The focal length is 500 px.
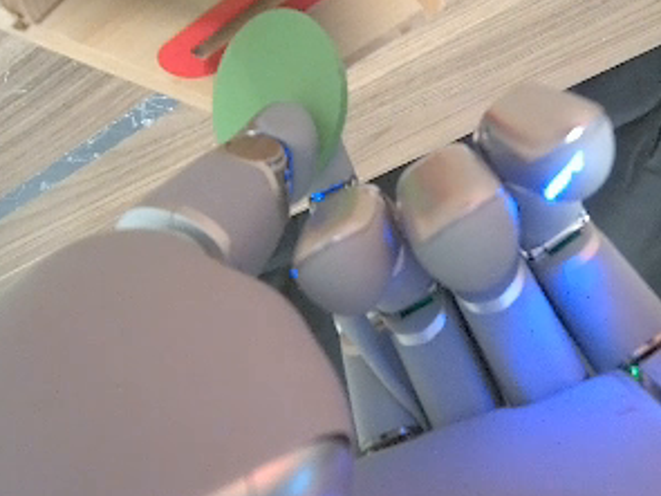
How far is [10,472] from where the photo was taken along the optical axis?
0.047 m

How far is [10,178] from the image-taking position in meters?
0.400

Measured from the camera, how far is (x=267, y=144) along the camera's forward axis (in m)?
0.104

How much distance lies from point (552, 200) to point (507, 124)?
0.014 metres

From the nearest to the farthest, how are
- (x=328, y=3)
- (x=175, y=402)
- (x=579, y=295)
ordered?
1. (x=175, y=402)
2. (x=579, y=295)
3. (x=328, y=3)

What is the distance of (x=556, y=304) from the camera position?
0.088 metres

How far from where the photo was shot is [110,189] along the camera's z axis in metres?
0.449

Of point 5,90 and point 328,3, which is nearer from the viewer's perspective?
point 328,3

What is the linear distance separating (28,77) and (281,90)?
0.763ft

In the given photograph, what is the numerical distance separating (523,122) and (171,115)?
322mm

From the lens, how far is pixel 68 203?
452mm

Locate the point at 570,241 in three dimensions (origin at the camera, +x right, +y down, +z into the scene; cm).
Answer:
(4.5, -0.1, 8.6)

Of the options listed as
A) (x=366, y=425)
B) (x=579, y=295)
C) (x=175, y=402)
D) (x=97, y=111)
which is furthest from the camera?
(x=97, y=111)

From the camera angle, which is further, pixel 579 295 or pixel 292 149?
pixel 292 149

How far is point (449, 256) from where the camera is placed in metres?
0.076

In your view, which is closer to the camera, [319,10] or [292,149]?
[292,149]

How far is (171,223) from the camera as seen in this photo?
0.083m

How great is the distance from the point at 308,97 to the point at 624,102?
43.4cm

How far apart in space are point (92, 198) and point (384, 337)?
404 mm

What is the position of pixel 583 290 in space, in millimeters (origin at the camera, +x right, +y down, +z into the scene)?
(47, 7, 85)

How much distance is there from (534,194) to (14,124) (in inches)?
13.68

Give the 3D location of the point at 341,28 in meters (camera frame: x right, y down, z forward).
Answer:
(0.005, -0.065, 0.172)

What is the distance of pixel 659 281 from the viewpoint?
415 mm
